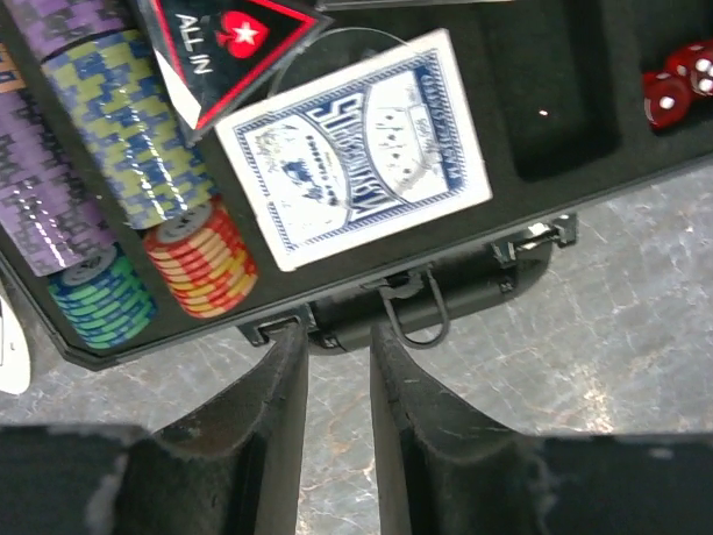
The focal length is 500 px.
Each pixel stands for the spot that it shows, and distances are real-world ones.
How far apart, point to point, are pixel (170, 454) and pixel (537, 233)? Tell me briefly.

The straight-line distance between pixel (170, 454) and pixel (537, 233) is 20.0 cm.

Camera-to-pixel (98, 271) range? Tell me briefly.

Looking through the camera, pixel (98, 271) is about 21.0 cm away.

From this vantage point, how far off is pixel (330, 329)? Tell me briefly.

The z-distance from the camera to pixel (330, 329) is 26.6 cm.

